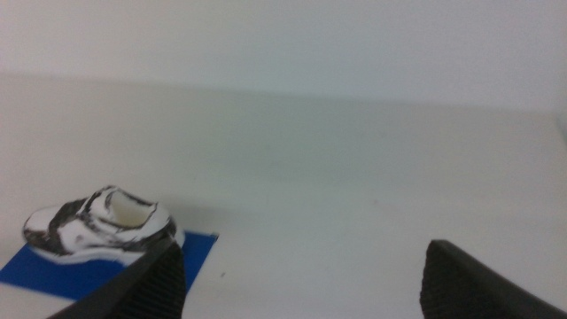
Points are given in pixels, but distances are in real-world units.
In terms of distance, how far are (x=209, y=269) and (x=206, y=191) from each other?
12.1cm

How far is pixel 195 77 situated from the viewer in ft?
2.213

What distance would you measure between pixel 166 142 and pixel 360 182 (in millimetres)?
291

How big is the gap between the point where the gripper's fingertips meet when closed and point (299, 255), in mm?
278

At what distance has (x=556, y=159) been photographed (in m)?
0.479

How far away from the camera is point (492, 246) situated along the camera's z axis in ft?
1.257

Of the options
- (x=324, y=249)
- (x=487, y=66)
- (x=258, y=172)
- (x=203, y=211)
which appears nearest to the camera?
(x=324, y=249)

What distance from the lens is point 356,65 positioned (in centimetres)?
60.6

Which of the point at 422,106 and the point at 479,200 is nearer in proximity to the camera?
the point at 479,200

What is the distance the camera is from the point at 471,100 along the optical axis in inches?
23.74

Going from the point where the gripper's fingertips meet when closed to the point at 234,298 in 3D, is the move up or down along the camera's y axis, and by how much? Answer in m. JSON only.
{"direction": "down", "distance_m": 0.090}

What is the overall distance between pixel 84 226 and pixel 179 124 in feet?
0.992

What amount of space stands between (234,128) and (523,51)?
0.414 m

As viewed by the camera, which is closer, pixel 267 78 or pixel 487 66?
pixel 487 66

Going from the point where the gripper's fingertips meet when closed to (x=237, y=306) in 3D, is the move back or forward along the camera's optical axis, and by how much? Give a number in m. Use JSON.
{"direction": "forward", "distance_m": 0.234}

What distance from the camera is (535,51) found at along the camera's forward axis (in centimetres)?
54.0

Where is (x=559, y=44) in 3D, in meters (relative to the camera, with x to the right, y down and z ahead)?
(0.372, -0.154, 0.528)

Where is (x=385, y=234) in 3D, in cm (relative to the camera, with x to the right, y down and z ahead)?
(10.8, 7.3, 40.2)

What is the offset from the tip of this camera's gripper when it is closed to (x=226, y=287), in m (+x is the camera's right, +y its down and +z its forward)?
(-0.055, 0.084, 0.251)

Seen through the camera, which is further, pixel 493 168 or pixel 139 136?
pixel 139 136

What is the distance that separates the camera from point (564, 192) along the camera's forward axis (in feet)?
1.417

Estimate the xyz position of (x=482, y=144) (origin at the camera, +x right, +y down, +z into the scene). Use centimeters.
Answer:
(26.2, -2.1, 51.4)

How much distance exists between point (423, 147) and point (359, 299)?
25.0cm

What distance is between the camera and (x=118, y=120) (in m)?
0.656

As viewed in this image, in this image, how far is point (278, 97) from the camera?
26.22 inches

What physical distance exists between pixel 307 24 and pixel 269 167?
0.225 meters

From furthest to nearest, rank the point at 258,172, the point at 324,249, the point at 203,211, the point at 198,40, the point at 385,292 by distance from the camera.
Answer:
the point at 198,40 → the point at 258,172 → the point at 203,211 → the point at 324,249 → the point at 385,292
